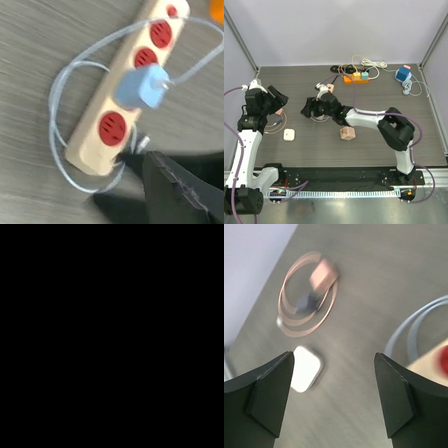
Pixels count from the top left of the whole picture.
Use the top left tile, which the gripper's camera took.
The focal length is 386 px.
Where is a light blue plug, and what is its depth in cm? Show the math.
Location: (142, 87)
Endpoints: (116, 88), (167, 85)
Apparent span = √((167 - 116)² + (88 - 85)²) = 51 px
Actual span ≈ 5.3 cm
Depth = focal length · actual span / apparent span = 386 · 5.3 / 51 = 40.1 cm
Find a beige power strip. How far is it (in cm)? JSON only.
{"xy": [86, 148], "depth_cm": 38.6}
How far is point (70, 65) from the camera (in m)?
0.41
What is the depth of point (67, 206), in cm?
40.4
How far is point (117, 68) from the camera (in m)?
0.43
